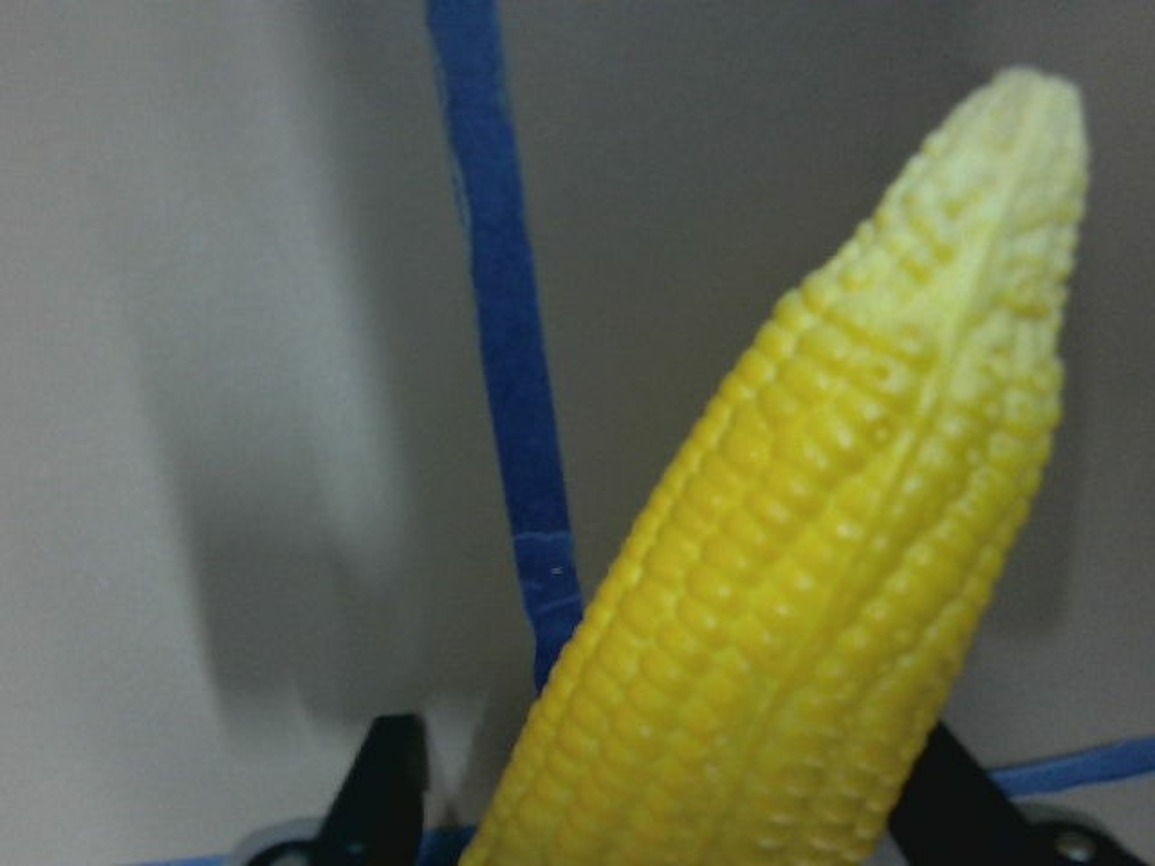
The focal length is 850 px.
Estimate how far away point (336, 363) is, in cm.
14.1
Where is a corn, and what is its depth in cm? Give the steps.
Location: (811, 542)
Edges: (689, 437), (994, 587)
Size in the image = sqrt((994 - 689)^2 + (587 - 437)^2) = 340 px
Actual size: about 4.3 cm
Depth = focal length * actual size / size in the image = 850 * 4.3 / 340 = 10.8 cm
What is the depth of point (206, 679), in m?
0.160
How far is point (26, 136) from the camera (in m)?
0.128
